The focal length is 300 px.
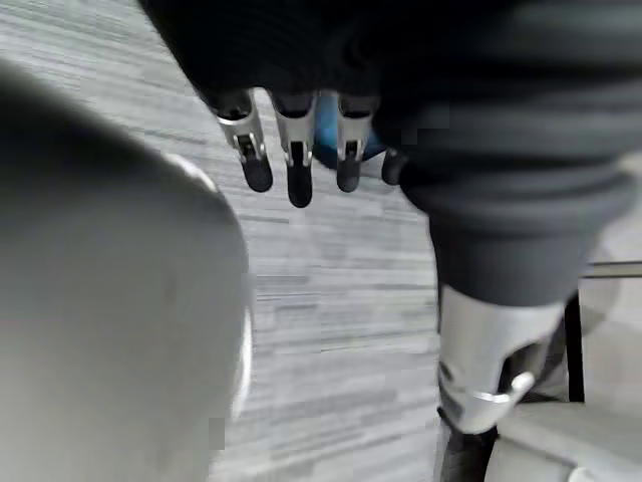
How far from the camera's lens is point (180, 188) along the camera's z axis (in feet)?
0.518

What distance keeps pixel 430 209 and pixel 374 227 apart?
69.9 centimetres

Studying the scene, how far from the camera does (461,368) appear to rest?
0.069m

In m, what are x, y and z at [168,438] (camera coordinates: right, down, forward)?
(-0.043, 0.050, 0.080)

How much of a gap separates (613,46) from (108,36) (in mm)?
714

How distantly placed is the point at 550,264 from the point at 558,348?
49.15 inches

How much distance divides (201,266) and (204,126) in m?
0.522

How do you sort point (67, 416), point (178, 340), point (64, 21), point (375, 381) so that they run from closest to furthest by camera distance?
point (67, 416)
point (178, 340)
point (64, 21)
point (375, 381)

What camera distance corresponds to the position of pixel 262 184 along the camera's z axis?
0.175 m

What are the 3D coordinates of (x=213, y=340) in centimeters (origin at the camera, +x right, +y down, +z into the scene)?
(-4.0, 3.1, 10.4)

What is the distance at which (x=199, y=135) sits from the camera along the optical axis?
0.572 metres

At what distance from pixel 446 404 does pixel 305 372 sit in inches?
23.94

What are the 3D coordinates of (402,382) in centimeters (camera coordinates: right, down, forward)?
(18.1, 33.3, 76.3)

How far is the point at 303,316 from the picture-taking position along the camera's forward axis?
642mm

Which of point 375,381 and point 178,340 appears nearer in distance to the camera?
point 178,340

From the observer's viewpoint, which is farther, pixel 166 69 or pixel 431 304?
pixel 431 304

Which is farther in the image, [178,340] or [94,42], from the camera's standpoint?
[94,42]

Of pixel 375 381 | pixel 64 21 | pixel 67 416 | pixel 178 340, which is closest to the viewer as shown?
pixel 67 416

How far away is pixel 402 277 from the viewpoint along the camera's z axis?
2.552 ft

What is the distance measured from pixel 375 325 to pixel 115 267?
693mm

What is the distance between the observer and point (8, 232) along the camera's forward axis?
98mm

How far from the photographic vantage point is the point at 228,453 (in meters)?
0.555

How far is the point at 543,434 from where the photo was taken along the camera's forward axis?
622 millimetres
